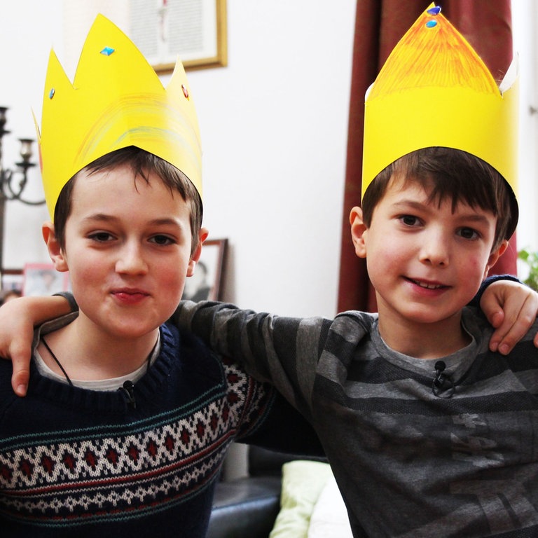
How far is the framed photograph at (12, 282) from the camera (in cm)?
284.8
